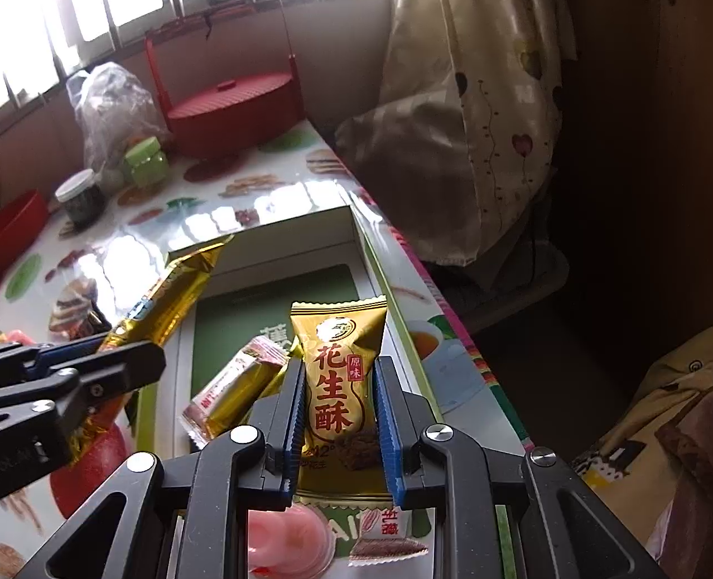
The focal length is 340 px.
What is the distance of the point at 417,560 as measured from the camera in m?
0.12

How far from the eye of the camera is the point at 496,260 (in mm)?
599

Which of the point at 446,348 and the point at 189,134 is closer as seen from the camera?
the point at 446,348

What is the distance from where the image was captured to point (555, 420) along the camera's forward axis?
2.258 feet

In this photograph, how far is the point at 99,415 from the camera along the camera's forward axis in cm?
10.2

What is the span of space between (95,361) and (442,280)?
1.933 ft

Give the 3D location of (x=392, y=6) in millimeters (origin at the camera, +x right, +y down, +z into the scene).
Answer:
(88, -597, 544)

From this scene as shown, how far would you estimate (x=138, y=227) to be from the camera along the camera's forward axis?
33.2cm

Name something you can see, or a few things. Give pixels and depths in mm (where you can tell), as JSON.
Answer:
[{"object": "red bowl", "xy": [9, 240]}, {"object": "pink jelly cup", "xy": [288, 541], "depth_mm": 101}, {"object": "gold peanut-candy packet", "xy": [338, 374], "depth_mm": 110}]

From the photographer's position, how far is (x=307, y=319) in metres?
0.13

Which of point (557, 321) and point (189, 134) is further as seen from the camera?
point (557, 321)

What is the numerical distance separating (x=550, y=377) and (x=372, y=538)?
0.82 metres

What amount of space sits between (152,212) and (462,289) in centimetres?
52.8

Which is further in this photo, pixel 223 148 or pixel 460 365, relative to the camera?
pixel 223 148

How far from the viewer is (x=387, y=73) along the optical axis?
0.61m

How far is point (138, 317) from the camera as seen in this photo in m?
0.13

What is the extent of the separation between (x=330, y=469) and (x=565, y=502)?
71 mm

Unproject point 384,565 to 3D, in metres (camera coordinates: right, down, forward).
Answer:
(0.015, 0.125, 0.119)
